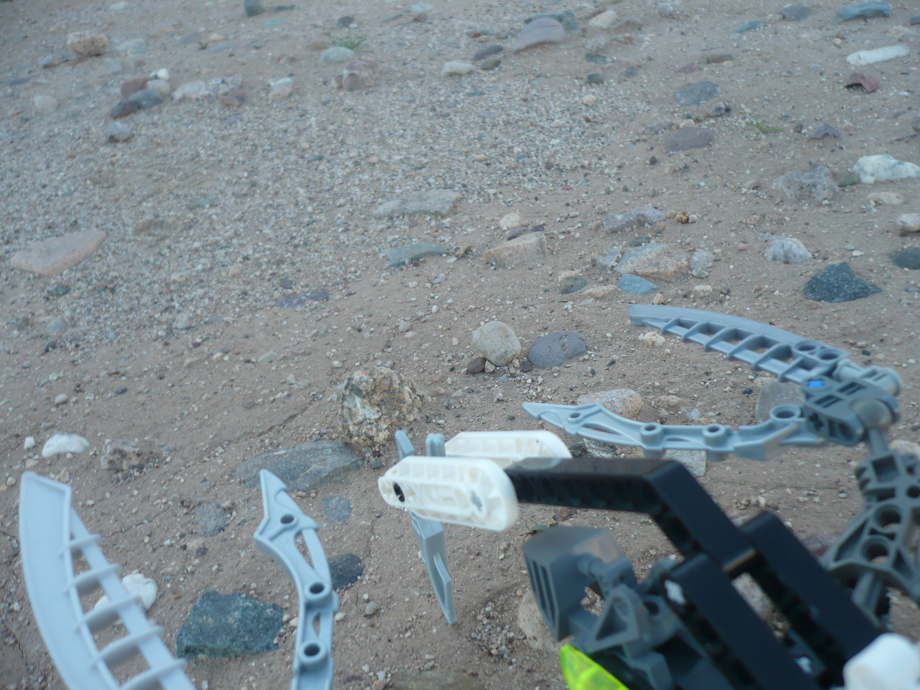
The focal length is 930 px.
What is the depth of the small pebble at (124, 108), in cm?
63.5
